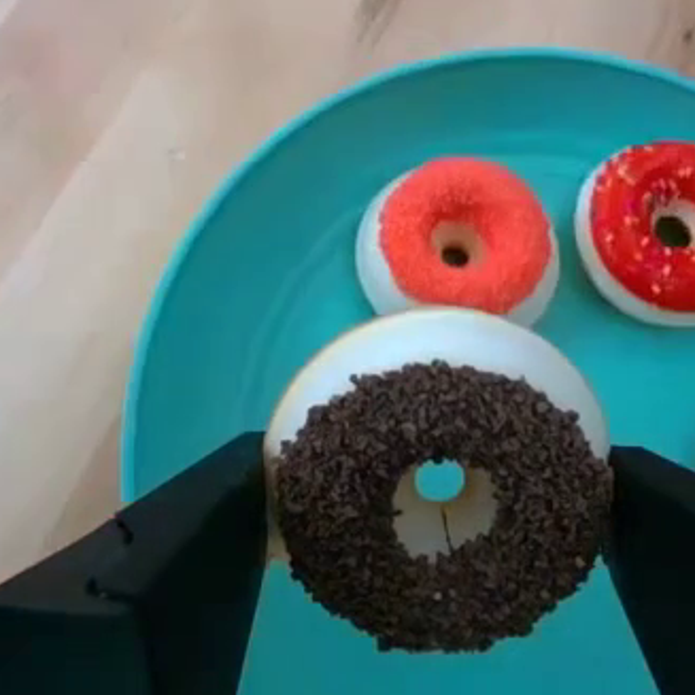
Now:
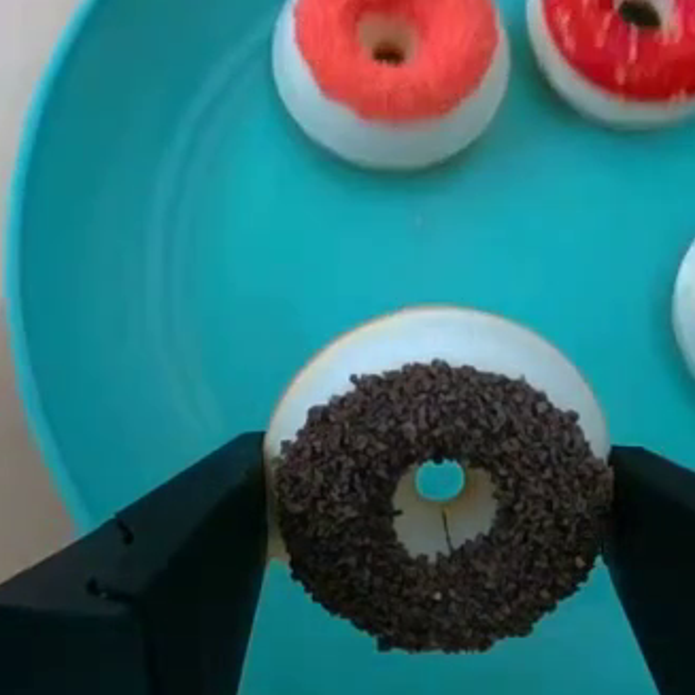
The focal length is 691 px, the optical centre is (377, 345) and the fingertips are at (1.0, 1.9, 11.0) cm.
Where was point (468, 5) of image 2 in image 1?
[527, 220]
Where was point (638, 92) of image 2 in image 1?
[671, 299]
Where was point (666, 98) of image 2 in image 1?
out of view
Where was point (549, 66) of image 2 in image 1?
[595, 274]
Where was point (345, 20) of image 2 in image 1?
[422, 226]
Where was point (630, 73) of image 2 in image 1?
[664, 282]
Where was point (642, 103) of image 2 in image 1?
[675, 307]
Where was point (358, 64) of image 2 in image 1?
[430, 266]
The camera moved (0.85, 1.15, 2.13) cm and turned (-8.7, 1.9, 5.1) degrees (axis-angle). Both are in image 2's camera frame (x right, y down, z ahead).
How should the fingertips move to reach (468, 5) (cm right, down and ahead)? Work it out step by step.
In image 1: (527, 220)
Lens distortion: small
Corrected for the turn = (527, 220) rotated by (8.7, -1.9, -5.1) degrees = (492, 96)
Disparity in y = 96 - 5 = 91 px
Pixels from centre = 96 - 345 = -249 px
Depth = (focal length * move down - pixels from centre * move ahead) / disparity = (691 * 1.15 - (-249) * 2.13) / 91 = (794.65 - (-530.37)) / 91 = 1325.02 / 91 = 14.6 cm
Right of the camera = (x - centre x) * depth / focal length = (468 - 377) * 14.6 / 691 = 1.9 cm
Down from the camera = (y - centre y) * depth / focal length = (5 - 345) * 14.6 / 691 = -7.2 cm
Offset = (right, down, depth) - fingertips = (1.9, -7.2, 14.6) - (1.0, 1.9, 11.0) = (0.9, -9.1, 3.6) cm
Between the fingers? no
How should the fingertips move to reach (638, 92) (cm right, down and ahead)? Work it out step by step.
In image 1: (671, 299)
Lens distortion: small
Corrected for the turn = (671, 299) rotated by (8.7, -1.9, -5.1) degrees = (641, 168)
Disparity in y = 168 - 92 = 76 px
Pixels from centre = 168 - 345 = -177 px
Depth = (focal length * move down - pixels from centre * move ahead) / disparity = (691 * 1.15 - (-177) * 2.13) / 76 = (794.65 - (-377.01)) / 76 = 1171.66 / 76 = 15.4 cm
Right of the camera = (x - centre x) * depth / focal length = (638 - 377) * 15.4 / 691 = 5.8 cm
Down from the camera = (y - centre y) * depth / focal length = (92 - 345) * 15.4 / 691 = -5.6 cm
Offset = (right, down, depth) - fingertips = (5.8, -5.6, 15.4) - (1.0, 1.9, 11.0) = (4.8, -7.5, 4.4) cm
Between the fingers? no
